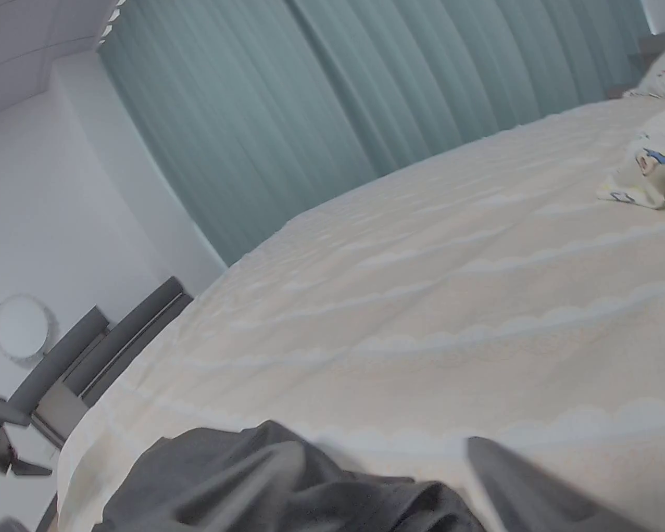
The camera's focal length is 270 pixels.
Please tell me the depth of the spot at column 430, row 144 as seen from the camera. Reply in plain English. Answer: It's roughly 131.3 centimetres from the lens.
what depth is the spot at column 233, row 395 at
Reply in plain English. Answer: It's roughly 25.2 centimetres from the lens.
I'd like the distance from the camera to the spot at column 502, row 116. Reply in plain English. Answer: The spot at column 502, row 116 sits about 108.0 centimetres away.
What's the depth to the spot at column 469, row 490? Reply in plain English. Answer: It's 6.6 centimetres away.
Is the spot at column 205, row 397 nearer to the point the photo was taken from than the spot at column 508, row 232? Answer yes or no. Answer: No.
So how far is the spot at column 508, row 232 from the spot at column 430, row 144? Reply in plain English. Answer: Just about 128.0 centimetres.
